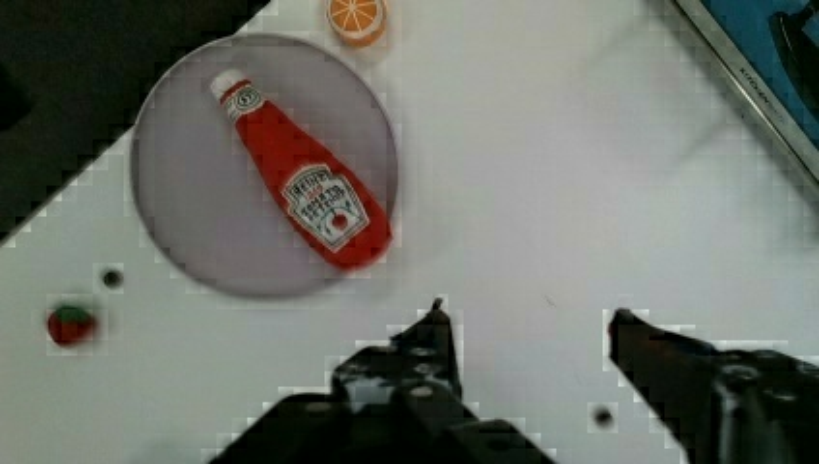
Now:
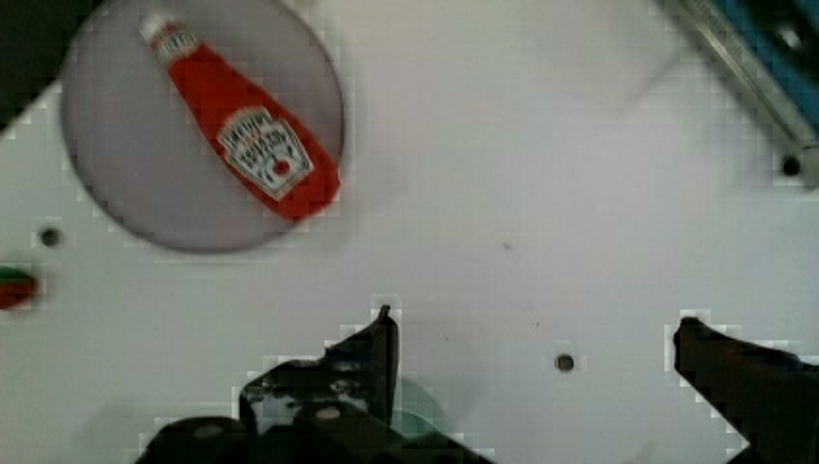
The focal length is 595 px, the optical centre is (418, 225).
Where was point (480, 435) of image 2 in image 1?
hidden
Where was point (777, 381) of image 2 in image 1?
on the gripper
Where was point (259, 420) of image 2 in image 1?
on the gripper
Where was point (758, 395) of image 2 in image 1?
on the gripper
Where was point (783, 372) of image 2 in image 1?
on the gripper
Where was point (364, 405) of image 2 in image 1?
on the gripper
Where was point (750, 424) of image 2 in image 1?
on the gripper
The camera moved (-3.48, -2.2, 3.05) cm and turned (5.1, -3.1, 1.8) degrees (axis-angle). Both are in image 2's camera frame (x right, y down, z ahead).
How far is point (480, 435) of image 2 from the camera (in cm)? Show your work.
In image 1: hidden, so can't triangulate
Depth ≈ 48.9 cm
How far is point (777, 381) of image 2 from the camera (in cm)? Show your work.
In image 1: it moves with the camera, so can't triangulate
Depth ≈ 12.8 cm
